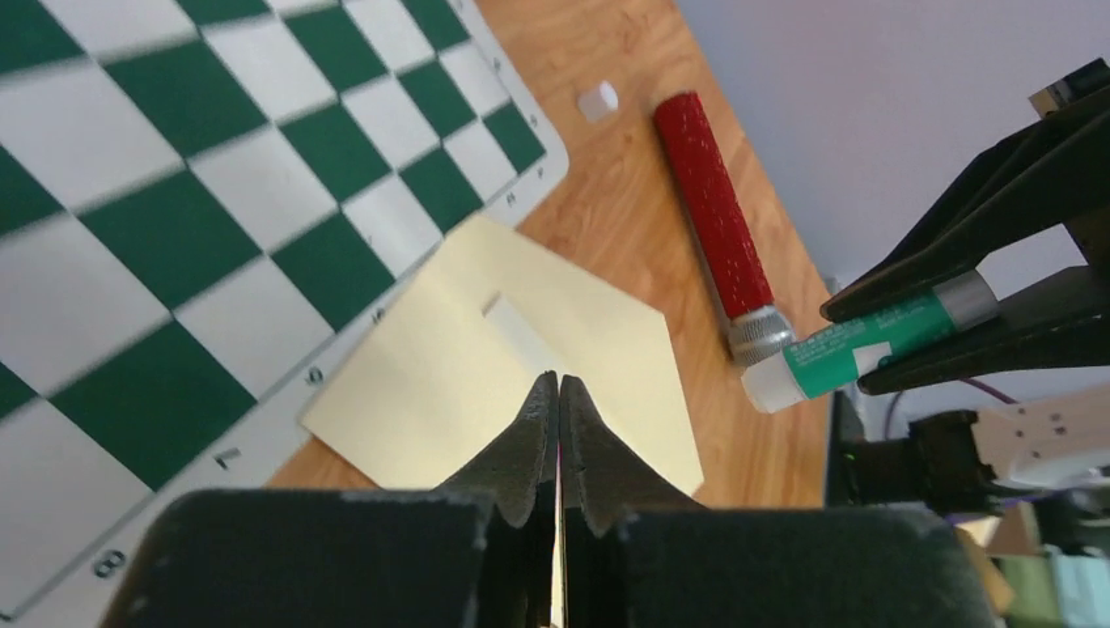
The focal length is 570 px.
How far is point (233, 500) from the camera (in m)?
0.034
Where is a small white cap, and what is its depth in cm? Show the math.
Position in the image: (772, 389)
Edge pixels: (759, 361), (783, 408)
Apparent size = sqrt((783 - 759)^2 + (408 - 361)^2) = 53 px
Real size ≈ 1.7 cm
Distance = focal length * real size / apparent size = 570 * 1.7 / 53 = 18.3 cm
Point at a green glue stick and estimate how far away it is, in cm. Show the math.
Position in the image: (826, 360)
Edge pixels: (859, 318), (880, 365)
Apparent size = sqrt((880 - 859)^2 + (365 - 318)^2) = 51 px
Real size ≈ 1.6 cm
Distance = focal length * real size / apparent size = 570 * 1.6 / 51 = 17.9 cm
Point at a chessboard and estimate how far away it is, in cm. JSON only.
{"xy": [255, 144], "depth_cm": 20.4}
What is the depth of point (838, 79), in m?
0.646
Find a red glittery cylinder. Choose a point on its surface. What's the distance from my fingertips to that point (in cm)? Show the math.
Where the fingertips would meet: pixel (559, 385), depth ≈ 14.9 cm
Red glittery cylinder: pixel (683, 130), depth ≈ 45.4 cm
Ahead = object depth - fingertip depth = 45.4 - 14.9 = 30.5 cm
Right of the fingertips ≈ 9.7 cm
Down from the fingertips ≈ -16.9 cm
Total distance = sqrt(ahead^2 + right^2 + down^2) = sqrt(30.5^2 + 9.7^2 + (-16.9)^2) = 36.2 cm
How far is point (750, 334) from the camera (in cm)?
43.5
